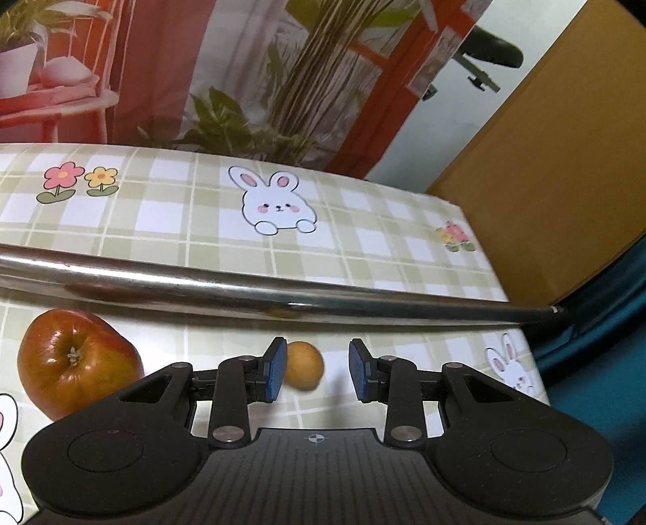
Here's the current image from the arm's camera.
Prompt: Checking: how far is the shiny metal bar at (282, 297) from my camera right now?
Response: About 18.1 cm.

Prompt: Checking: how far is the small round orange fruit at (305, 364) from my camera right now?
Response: About 16.7 cm.

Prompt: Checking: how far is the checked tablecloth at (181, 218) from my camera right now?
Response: About 21.2 cm.

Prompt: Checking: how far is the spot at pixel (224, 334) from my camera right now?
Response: About 17.8 cm.

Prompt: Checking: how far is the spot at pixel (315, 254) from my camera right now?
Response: About 25.0 cm.

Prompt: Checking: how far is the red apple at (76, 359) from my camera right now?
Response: About 8.8 cm.

